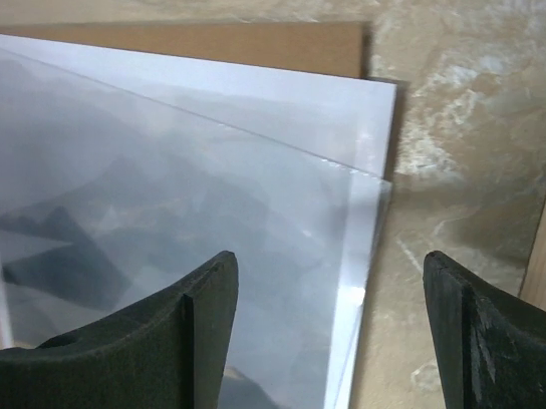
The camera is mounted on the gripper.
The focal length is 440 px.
greater camera distance (the spot at (458, 405), the spot at (318, 148))	the spot at (318, 148)
lens-to-brown board located at (203, 40) distance	0.20 m
distance the brown board located at (203, 40) to the spot at (297, 136)	0.06 m
the spot at (463, 88) range from camera	0.14 m
the spot at (360, 153) z distance from camera	0.16 m
